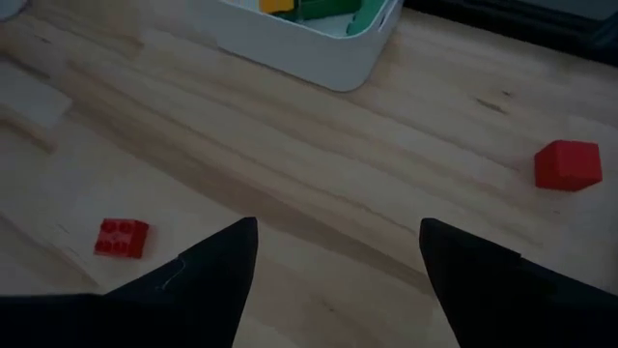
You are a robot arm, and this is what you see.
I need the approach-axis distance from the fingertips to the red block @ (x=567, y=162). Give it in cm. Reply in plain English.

That'd be 12.6cm.

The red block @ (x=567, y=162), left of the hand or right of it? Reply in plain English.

The answer is right.

